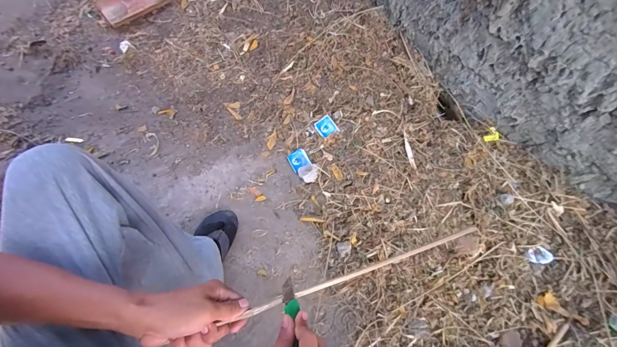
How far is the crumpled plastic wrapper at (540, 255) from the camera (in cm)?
77.9
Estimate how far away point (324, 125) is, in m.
0.964
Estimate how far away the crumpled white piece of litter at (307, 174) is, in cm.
91.7
